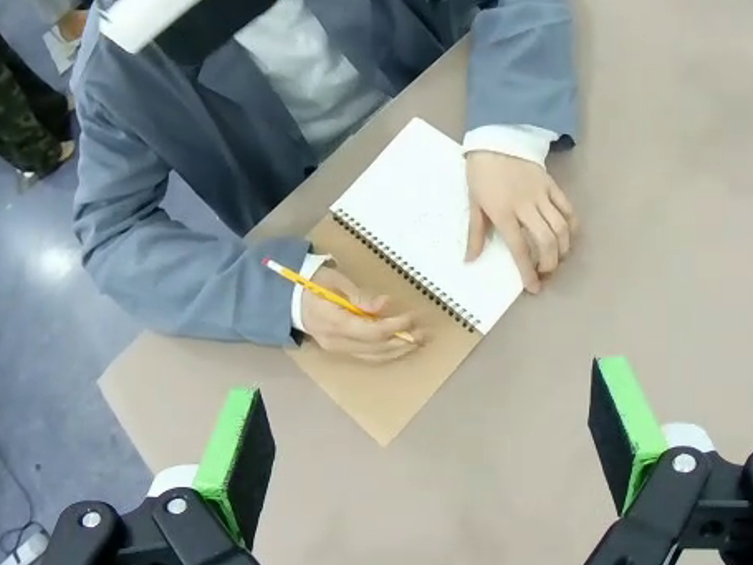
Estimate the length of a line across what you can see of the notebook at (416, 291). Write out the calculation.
True size ≈ 20.4 cm
Edges: (328, 212), (476, 345)
Apparent size = √((476 − 328)² + (345 − 212)²) = 199 px
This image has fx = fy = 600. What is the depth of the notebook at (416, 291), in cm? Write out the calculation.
Depth = focal length × true size / apparent size = 600 × 20.4 / 199 = 61.5 cm
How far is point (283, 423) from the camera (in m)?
0.549
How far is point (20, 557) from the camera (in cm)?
133.3
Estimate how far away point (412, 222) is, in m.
0.598
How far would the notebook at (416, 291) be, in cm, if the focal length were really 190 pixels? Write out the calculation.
Depth = focal length × true size / apparent size = 190 × 20.4 / 199 = 19.5 cm
